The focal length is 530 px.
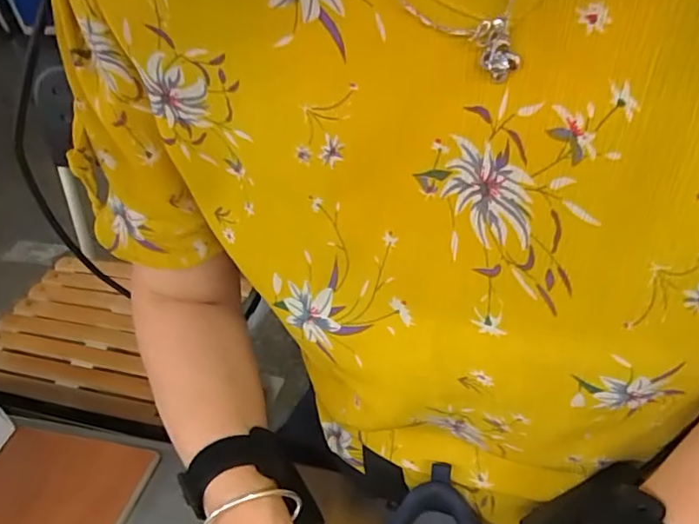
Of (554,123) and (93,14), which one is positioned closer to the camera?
(554,123)

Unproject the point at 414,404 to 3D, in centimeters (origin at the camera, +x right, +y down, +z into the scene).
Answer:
(3.3, 7.3, 26.6)

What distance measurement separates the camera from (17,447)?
18.68 inches

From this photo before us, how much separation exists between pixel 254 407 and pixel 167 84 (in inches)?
8.08

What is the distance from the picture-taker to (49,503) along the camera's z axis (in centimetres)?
42.1

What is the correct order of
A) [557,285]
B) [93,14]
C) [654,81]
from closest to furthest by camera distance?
1. [654,81]
2. [557,285]
3. [93,14]

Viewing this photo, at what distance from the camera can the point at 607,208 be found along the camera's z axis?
18.0 cm

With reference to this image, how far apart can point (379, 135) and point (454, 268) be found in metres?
0.06

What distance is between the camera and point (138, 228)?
0.33 m

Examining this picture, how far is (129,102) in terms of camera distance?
0.887 feet

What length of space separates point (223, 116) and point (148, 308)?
17.6cm

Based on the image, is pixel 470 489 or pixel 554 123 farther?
pixel 470 489

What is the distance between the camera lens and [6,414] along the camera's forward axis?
1.561 feet

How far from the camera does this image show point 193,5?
231 mm

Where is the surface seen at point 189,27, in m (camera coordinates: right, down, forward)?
(-0.067, -0.098, 0.236)

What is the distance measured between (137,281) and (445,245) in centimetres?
26.4

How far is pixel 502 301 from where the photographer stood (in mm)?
209

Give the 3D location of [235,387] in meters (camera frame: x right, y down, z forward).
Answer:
(-0.075, 0.083, 0.347)

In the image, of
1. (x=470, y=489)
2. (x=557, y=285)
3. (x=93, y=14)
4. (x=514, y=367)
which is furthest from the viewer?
(x=470, y=489)

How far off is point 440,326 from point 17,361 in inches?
32.78

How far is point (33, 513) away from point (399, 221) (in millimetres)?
395

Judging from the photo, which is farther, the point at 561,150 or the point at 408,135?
the point at 408,135

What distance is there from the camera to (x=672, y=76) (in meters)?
0.16
